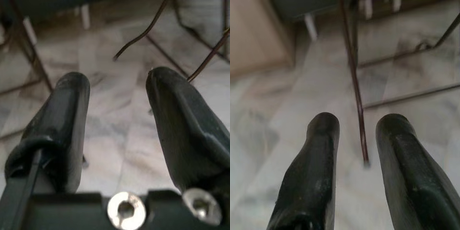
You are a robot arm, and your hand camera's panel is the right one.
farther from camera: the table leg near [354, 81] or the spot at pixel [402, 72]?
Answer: The spot at pixel [402, 72]
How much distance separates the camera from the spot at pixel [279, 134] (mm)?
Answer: Roughly 917 millimetres
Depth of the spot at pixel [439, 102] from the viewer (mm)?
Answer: Roughly 852 millimetres
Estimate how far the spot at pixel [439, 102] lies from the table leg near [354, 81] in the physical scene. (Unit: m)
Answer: Roughly 0.415 metres
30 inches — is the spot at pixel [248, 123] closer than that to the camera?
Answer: No
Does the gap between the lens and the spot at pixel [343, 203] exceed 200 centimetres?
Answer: No
